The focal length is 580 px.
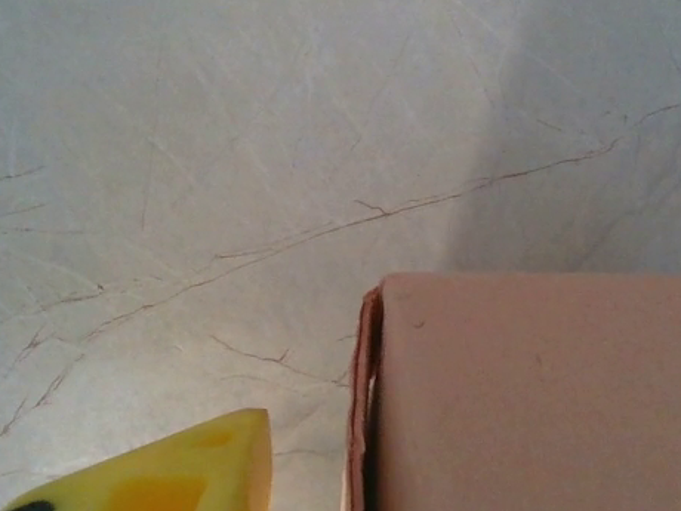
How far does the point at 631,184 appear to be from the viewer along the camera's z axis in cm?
14.4

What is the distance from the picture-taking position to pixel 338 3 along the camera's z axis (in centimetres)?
11.5

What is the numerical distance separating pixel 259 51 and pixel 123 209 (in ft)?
0.135

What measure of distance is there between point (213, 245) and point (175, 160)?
0.061ft

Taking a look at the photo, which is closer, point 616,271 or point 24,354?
point 24,354

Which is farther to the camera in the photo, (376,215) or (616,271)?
(616,271)

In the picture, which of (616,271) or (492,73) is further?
(616,271)

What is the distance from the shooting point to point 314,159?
0.396 feet

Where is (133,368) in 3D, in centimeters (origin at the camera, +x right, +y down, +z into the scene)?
(-4.2, 2.3, 12.0)

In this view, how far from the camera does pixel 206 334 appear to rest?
0.401 ft

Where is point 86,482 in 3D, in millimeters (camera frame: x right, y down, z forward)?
(-30, 26, 68)

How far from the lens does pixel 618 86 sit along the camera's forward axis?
0.450 ft

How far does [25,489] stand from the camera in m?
0.119

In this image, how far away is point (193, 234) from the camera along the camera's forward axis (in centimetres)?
11.7

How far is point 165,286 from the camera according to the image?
0.118 m

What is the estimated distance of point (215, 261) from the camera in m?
0.120

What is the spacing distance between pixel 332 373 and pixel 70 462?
0.057m

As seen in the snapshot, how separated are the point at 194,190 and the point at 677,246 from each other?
12.3cm

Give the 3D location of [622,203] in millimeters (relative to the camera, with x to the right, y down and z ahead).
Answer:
(70, -13, 145)

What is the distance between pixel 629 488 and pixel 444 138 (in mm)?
88
